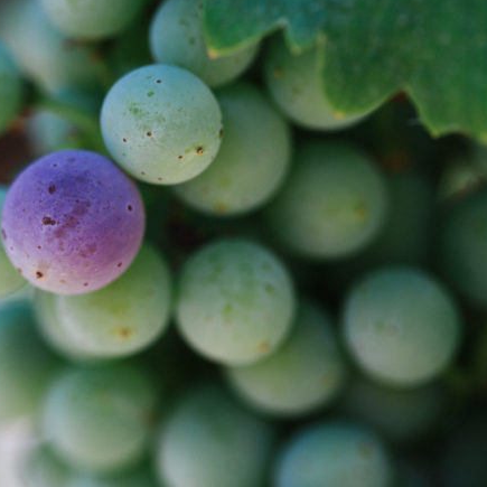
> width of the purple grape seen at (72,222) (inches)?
Close to 0.5 in.
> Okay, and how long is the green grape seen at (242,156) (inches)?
It comes to about 0.5 in.
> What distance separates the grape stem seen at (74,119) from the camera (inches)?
Its depth is about 4.4 in.
